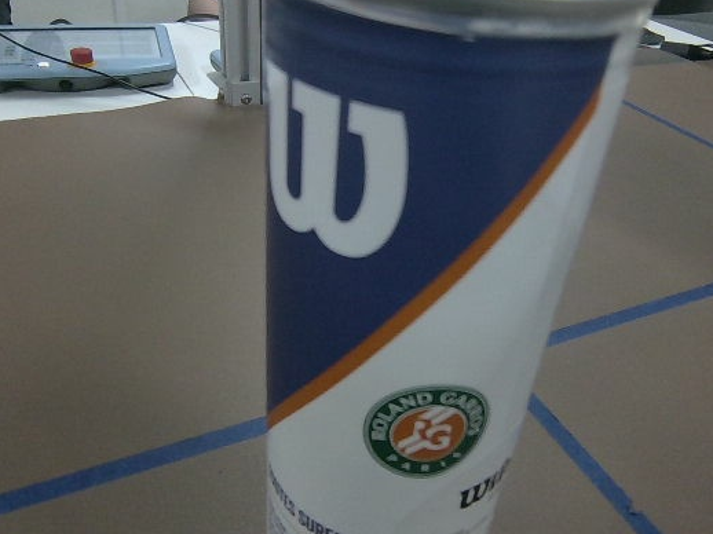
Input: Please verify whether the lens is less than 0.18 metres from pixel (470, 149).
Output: Yep
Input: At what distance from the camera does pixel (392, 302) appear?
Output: 0.128 metres
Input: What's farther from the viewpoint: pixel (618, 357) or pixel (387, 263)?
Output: Pixel (618, 357)
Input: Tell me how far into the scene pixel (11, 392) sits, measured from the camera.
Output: 0.304 metres
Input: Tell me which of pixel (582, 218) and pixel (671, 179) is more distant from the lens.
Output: Pixel (671, 179)
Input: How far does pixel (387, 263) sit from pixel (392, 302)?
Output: 0.009 metres
